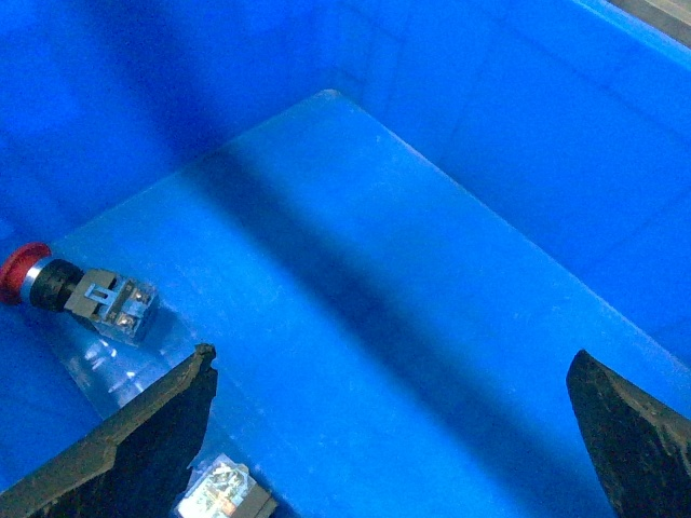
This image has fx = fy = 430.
- Tell the distance of the fingers tips to the red button at (76, 290). In cm, please.
- Approx. 22.3 cm
